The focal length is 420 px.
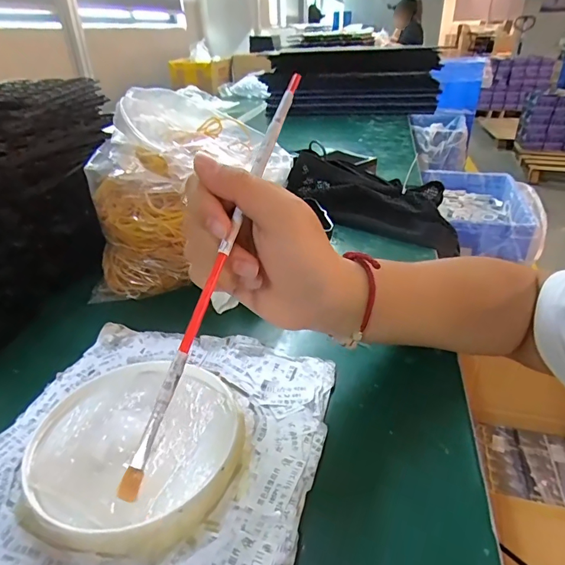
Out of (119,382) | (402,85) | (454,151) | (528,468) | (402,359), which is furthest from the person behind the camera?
(454,151)

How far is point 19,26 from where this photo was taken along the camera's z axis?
1954 millimetres

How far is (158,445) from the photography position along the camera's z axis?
248 mm

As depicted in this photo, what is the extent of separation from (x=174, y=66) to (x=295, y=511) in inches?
67.88

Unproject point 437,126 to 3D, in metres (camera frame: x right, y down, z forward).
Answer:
(0.869, -0.875, 2.358)

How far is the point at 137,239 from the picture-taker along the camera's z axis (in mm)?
380

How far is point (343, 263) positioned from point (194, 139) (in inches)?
8.05

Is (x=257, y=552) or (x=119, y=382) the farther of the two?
(x=119, y=382)

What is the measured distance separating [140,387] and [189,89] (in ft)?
4.623

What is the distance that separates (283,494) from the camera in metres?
0.232

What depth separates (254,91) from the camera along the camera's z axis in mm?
1594

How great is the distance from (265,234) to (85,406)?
166mm

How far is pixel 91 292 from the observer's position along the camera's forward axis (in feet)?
1.347

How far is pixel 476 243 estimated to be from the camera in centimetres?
124.5

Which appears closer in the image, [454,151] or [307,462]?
[307,462]

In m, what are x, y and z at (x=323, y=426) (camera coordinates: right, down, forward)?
(0.026, 0.093, 0.271)

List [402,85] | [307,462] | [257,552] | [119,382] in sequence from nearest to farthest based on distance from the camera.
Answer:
[257,552], [307,462], [119,382], [402,85]

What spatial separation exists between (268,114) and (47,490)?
121.8cm

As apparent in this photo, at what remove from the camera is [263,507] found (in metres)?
0.226

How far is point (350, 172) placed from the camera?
59.6 centimetres

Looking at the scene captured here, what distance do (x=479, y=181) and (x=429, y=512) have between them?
5.427 ft

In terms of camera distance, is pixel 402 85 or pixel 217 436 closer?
pixel 217 436

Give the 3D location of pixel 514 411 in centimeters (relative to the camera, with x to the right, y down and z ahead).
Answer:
(46.2, 25.6, 83.9)
